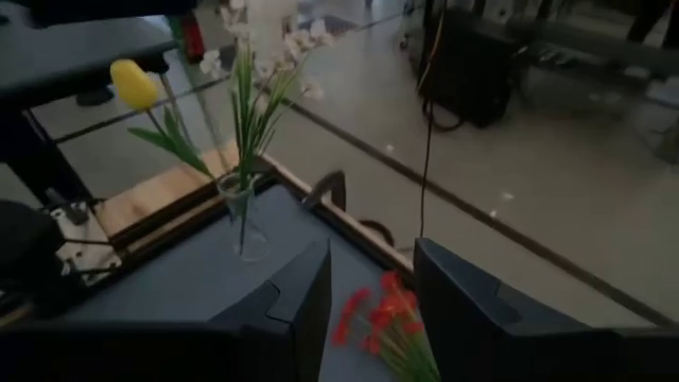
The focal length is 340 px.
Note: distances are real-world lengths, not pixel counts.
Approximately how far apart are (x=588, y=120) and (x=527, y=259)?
1.422 metres

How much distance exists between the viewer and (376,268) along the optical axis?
53.2 centimetres

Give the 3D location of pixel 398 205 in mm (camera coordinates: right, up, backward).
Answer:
(294, -70, -1811)

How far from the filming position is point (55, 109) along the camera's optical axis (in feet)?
7.793

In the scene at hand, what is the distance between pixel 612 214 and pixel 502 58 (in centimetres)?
103.7

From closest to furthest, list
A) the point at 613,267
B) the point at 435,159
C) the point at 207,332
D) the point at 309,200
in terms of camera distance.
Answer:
the point at 207,332
the point at 309,200
the point at 613,267
the point at 435,159

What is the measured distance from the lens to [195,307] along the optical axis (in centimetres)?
48.4

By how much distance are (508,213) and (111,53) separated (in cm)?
175.5

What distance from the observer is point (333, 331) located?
1.509ft

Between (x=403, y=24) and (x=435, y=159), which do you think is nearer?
(x=435, y=159)

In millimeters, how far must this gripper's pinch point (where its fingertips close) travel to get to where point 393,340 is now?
369

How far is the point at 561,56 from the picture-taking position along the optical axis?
2410 millimetres

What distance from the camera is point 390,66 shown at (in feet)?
9.663

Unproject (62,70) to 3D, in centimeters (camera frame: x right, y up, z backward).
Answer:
(-56.5, 24.4, -68.5)

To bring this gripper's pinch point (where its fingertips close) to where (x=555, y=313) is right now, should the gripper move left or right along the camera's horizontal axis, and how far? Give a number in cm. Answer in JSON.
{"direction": "right", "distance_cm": 2.8}

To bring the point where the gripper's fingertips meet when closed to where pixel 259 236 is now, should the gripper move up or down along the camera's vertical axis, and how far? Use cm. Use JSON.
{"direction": "down", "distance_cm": 5.5}

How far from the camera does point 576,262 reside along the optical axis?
61.20 inches

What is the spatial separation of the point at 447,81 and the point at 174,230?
214.3cm

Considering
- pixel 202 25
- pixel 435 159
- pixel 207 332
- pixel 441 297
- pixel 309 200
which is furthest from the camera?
pixel 202 25

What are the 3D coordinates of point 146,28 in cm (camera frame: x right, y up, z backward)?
(-48.8, 40.9, -85.1)

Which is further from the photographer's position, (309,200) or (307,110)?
(307,110)

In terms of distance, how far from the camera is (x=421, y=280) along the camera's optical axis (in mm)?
94

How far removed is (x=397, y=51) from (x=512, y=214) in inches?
79.18

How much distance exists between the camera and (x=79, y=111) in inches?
93.23

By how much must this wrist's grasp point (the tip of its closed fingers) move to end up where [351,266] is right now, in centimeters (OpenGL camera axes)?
(0.4, -9.7, -42.4)

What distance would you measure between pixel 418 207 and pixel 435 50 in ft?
3.512
